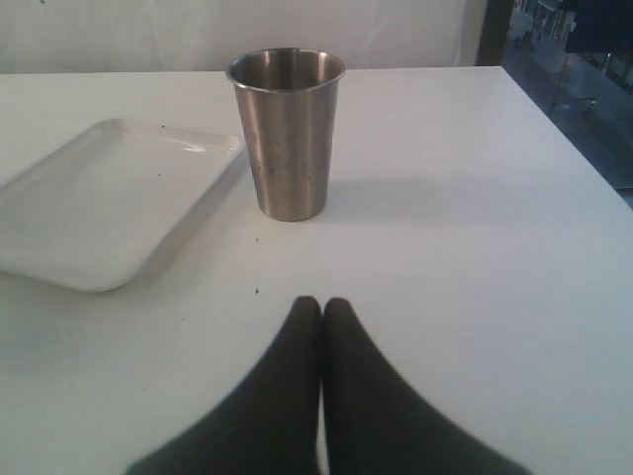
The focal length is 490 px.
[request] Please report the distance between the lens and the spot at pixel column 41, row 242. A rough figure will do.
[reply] About 39 centimeters
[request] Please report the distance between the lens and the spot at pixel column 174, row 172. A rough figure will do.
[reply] About 48 centimeters
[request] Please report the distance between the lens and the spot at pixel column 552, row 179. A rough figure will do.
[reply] About 47 centimeters
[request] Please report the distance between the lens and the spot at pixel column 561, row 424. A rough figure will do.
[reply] About 26 centimeters
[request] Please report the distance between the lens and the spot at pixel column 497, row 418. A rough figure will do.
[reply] About 27 centimeters
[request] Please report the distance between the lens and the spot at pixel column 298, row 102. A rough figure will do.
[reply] About 33 centimeters
